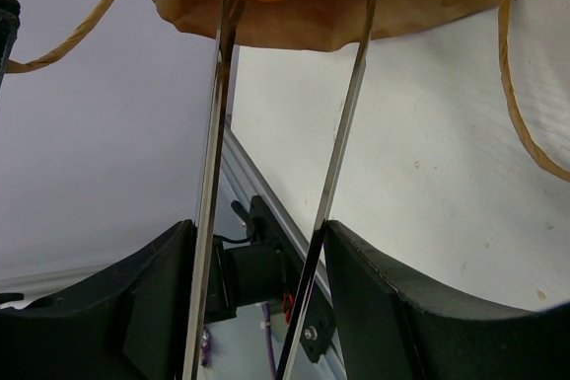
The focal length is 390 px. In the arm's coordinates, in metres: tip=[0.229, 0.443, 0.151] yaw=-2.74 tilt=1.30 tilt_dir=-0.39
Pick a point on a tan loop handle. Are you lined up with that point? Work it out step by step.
Tan loop handle: at (534, 149)
Going straight down, the gripper lands at: (507, 188)
Error right in the picture: about 0.013 m
Error up in the picture: about 0.022 m
Picture right, in the arm's axes = (cos(yaw), sin(yaw)) = (cos(-2.74), sin(-2.74)) = (-0.920, -0.391)
Picture up, in the arm's axes = (-sin(yaw), cos(yaw)) = (0.391, -0.920)
Move = error right * picture right + error up * picture up = 0.013 * (-0.920, -0.391) + 0.022 * (0.391, -0.920) = (-0.003, -0.025) m
Goal = tip + move = (0.229, 0.443) + (-0.003, -0.025) = (0.226, 0.418) m
Length of the move = sqrt((-0.003)^2 + (-0.025)^2) = 0.025 m
Lined up (within 0.02 m)? 0.025 >= 0.02, so no
